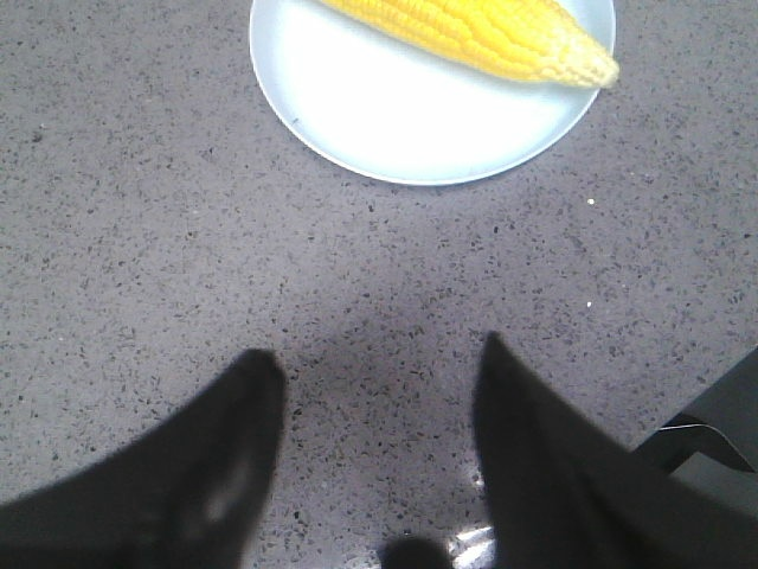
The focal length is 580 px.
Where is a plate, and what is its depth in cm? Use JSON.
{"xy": [398, 113], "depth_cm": 30.0}
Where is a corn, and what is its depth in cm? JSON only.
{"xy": [522, 40], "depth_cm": 26.4}
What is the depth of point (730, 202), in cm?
27.9
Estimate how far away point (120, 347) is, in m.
0.274
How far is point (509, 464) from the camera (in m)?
0.102
